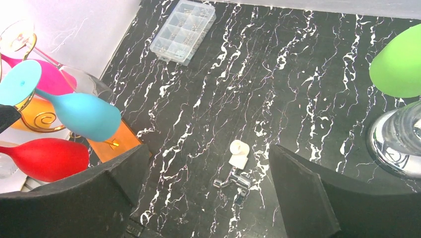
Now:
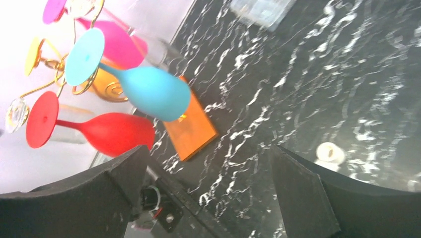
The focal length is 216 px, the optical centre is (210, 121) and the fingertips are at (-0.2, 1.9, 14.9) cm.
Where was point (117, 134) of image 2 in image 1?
[51, 157]
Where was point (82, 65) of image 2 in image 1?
[17, 90]
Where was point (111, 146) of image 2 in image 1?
[46, 171]
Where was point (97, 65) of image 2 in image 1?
[33, 89]
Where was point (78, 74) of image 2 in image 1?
[14, 97]
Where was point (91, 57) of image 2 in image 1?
[27, 82]
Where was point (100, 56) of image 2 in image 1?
[36, 82]
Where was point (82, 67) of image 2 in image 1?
[17, 90]
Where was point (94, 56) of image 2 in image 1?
[29, 81]
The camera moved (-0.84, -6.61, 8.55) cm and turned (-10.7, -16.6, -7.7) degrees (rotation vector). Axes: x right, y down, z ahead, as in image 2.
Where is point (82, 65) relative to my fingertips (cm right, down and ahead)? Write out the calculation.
Match in image 1: (17, 90)
Lens distortion: small
With the camera's turn undone = (17, 90) rotated by (10.7, 16.6, 7.7) degrees = (109, 38)
Disparity in x = 109 - 82 = 27 px
Pixels from centre = 109 - 210 = -101 px
Depth = (focal length × move right - pixels from centre × move ahead) / disparity = (216 × (-0.84) - (-101) × 8.55) / 27 = (-181.44 - (-863.55)) / 27 = 682.11 / 27 = 25.3 cm
Right of the camera ≈ -15.2 cm
Down from the camera ≈ -6.6 cm
From the fingertips = (right, down, depth) - fingertips = (-15.2, -6.6, 25.3) - (-0.2, 1.9, 14.9) = (-15.0, -8.5, 10.4) cm
Between the fingers? no
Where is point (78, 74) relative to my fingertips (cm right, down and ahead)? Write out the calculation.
Match in image 1: (14, 97)
Lens distortion: small
With the camera's turn undone = (14, 97) rotated by (10.7, 16.6, 7.7) degrees = (107, 44)
Disparity in y = 44 - 74 = -30 px
Pixels from centre = 44 - 121 = -77 px
Depth = (focal length × move down - pixels from centre × move ahead) / disparity = (216 × (-6.61) - (-77) × 8.55) / (-30) = (-1427.76 - (-658.35)) / (-30) = -769.41 / (-30) = 25.6 cm
Right of the camera ≈ -15.8 cm
Down from the camera ≈ -5.6 cm
From the fingertips = (right, down, depth) - fingertips = (-15.8, -5.6, 25.6) - (-0.2, 1.9, 14.9) = (-15.6, -7.5, 10.7) cm
Between the fingers? no
